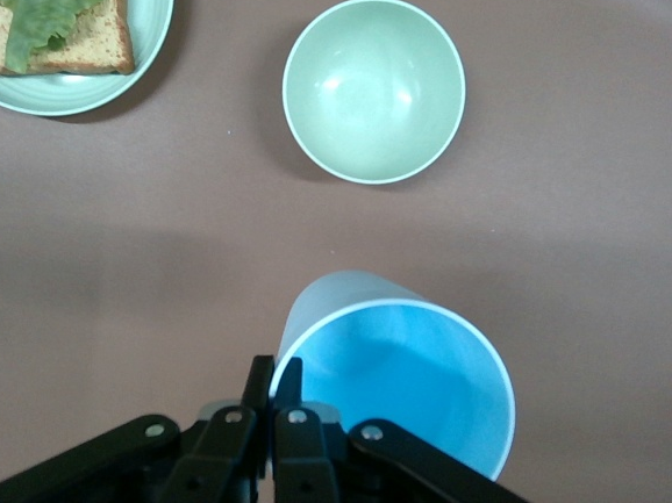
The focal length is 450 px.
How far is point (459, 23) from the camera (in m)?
0.379
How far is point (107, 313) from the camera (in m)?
0.394
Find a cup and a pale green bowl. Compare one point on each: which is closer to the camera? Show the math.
Cup: at (387, 354), depth ≈ 20.6 cm
Pale green bowl: at (374, 85), depth ≈ 37.5 cm
Comparison: 20.6 < 37.5
Closer to the camera: cup
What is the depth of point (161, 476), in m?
0.108
